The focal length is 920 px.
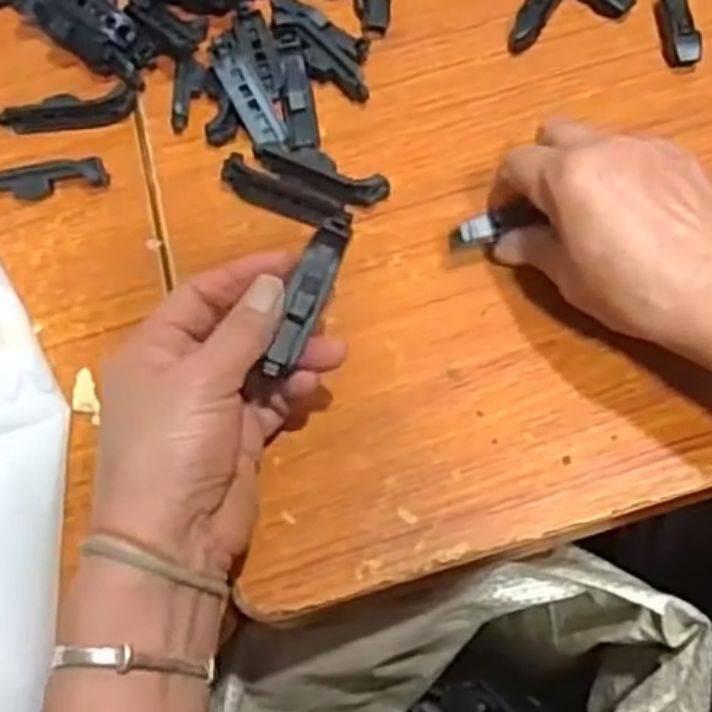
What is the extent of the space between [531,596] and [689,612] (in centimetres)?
7.7

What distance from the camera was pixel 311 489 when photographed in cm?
42.4

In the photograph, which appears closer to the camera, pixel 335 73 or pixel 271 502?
pixel 271 502

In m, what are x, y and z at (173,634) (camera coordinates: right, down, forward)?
(-0.065, 0.100, 0.342)

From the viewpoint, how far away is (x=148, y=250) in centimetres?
48.6

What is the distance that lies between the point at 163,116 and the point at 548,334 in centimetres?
24.9

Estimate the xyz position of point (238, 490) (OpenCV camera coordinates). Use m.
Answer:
(-0.047, 0.054, 0.375)

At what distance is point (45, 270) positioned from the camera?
48.6cm

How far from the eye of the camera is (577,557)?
0.48 metres

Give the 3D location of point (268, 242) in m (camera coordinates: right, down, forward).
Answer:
(-0.045, -0.059, 0.479)

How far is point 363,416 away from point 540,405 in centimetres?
8.3

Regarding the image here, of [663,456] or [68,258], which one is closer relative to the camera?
[663,456]

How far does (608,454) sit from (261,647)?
22.6 cm

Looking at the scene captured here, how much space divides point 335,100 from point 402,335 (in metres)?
0.15

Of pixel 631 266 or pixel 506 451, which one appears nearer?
pixel 631 266

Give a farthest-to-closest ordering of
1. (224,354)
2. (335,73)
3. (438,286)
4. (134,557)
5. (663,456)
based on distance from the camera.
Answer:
1. (335,73)
2. (438,286)
3. (663,456)
4. (224,354)
5. (134,557)

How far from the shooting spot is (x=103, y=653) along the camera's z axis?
1.076 ft

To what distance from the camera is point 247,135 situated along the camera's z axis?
19.53 inches

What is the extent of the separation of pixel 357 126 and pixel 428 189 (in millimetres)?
57

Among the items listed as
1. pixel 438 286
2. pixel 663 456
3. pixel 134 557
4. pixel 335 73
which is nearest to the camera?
pixel 134 557

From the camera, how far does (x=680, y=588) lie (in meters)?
0.51

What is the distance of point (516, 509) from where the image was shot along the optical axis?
41.2 centimetres

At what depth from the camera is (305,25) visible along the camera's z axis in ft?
1.69
